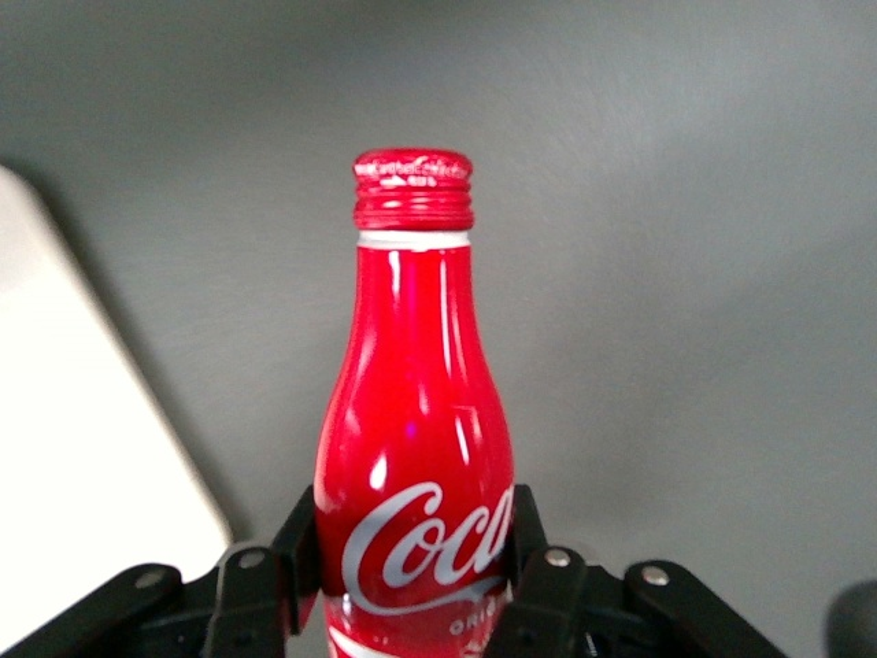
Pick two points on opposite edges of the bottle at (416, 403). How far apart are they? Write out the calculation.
Actual size ≈ 3.9 cm
Endpoints: (329, 403), (499, 403)
Size in pixels = 499 - 329 = 170 px
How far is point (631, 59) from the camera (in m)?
0.27
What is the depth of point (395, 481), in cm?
11.1
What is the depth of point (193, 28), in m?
0.27
